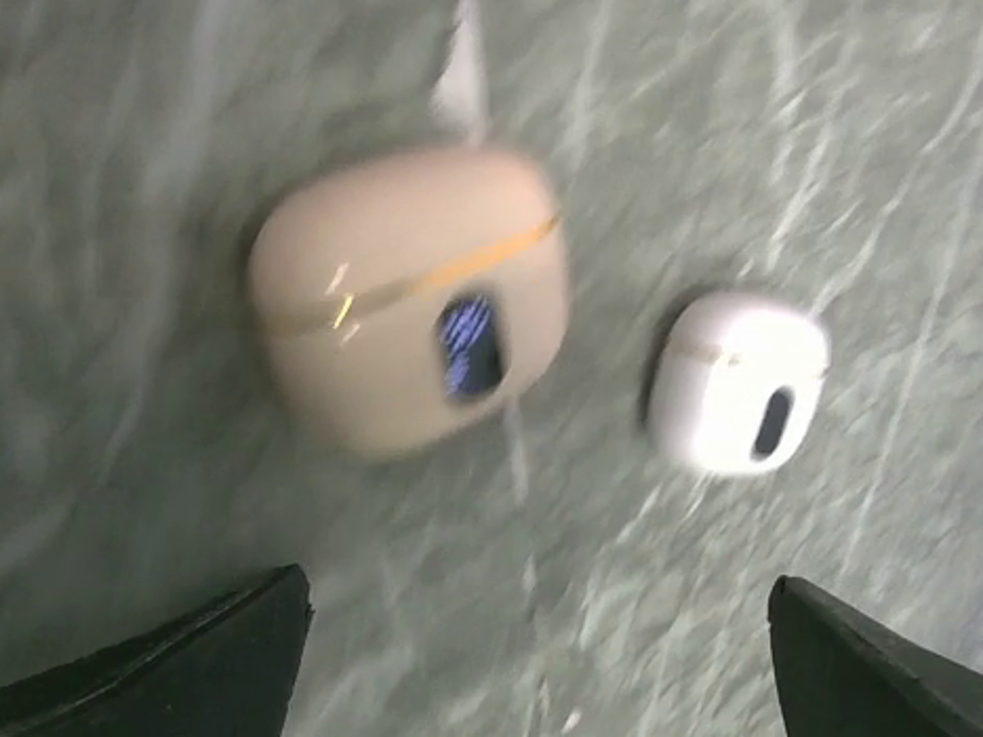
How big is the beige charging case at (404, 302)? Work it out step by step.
Physical size: about 5.0 cm
Endpoints: (266, 342), (562, 258)
Size in the image = sqrt((562 - 266)^2 + (342 - 258)^2) = 308 px
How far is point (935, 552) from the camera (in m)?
0.39
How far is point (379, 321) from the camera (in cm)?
12.0
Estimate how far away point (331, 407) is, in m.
0.12
